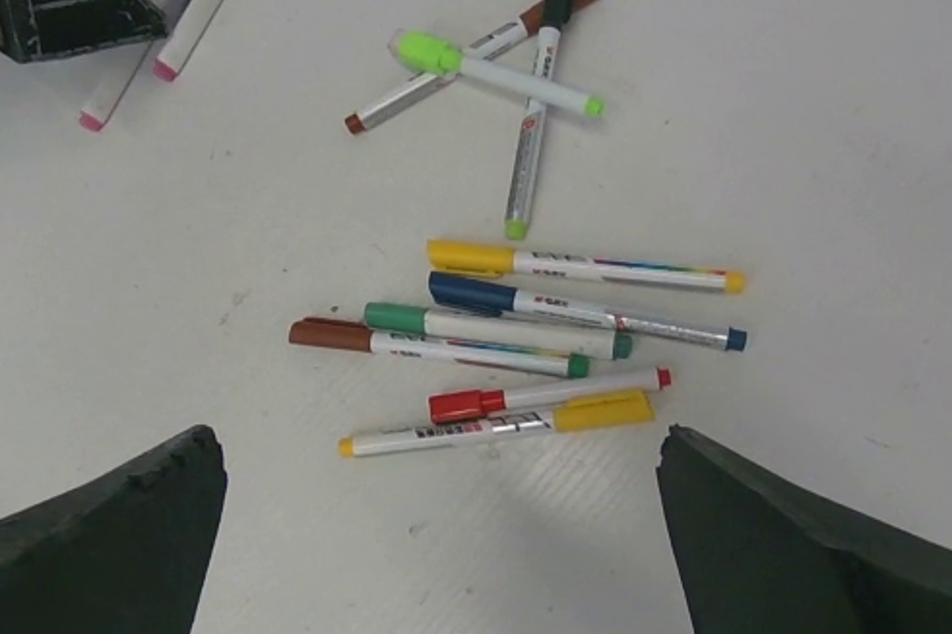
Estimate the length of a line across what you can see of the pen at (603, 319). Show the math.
Actual size: about 14.0 cm
Opposite edges: (429, 286), (745, 346)
Apparent size = sqrt((745 - 429)^2 + (346 - 286)^2) = 322 px
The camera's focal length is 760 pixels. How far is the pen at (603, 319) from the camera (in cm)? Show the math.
Distance from the camera = focal length * actual size / apparent size = 760 * 14.0 / 322 = 33.0 cm
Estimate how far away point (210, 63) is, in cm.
41.7
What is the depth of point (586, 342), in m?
0.326
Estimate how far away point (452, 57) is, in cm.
35.5
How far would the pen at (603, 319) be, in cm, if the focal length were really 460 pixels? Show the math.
Distance from the camera = focal length * actual size / apparent size = 460 * 14.0 / 322 = 20.0 cm
